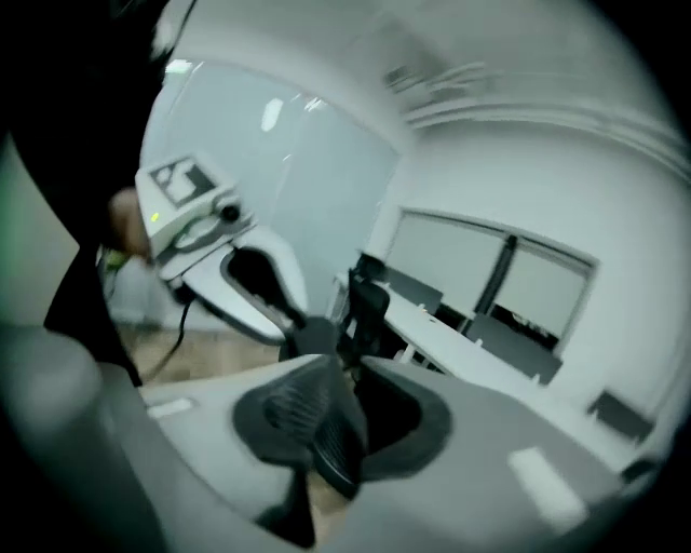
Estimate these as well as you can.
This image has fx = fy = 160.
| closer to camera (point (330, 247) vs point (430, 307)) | point (430, 307) |
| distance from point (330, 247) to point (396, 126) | 5.8 feet |
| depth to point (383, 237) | 7.1 feet |
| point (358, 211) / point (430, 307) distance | 4.3 feet |
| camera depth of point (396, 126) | 5.2 feet |
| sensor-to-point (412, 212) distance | 6.6 feet |
